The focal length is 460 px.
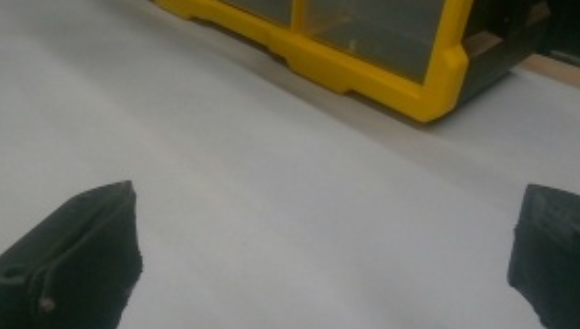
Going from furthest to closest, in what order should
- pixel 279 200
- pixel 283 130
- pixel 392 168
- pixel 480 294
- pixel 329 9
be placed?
pixel 329 9 → pixel 283 130 → pixel 392 168 → pixel 279 200 → pixel 480 294

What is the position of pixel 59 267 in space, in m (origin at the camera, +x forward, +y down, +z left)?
(0.064, 0.015, 0.033)

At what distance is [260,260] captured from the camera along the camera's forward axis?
0.676ft

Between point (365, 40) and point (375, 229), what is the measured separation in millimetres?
146

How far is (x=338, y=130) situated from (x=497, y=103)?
0.13 metres

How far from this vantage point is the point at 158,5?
18.12 inches

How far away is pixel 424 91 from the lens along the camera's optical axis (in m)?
0.28

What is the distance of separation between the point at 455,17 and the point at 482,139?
0.08 m

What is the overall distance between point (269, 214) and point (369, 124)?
110 mm

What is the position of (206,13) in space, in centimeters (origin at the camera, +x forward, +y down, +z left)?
(41.1, -13.5, 7.5)

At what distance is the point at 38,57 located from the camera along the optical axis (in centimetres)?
35.6

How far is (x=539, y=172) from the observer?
0.27 m

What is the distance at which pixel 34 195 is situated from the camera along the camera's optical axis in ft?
0.76

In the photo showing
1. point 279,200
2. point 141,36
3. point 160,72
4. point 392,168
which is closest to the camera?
point 279,200

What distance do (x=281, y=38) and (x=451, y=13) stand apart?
13.8cm

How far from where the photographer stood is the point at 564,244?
0.246ft

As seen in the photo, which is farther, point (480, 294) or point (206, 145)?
point (206, 145)

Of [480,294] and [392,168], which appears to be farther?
[392,168]

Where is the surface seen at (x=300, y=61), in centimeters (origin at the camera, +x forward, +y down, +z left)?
(34.7, -7.7, -0.8)

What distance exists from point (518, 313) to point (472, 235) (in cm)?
4.5

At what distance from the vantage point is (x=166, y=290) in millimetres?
190

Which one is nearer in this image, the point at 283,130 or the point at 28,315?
the point at 28,315

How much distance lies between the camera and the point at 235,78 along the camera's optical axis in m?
0.35
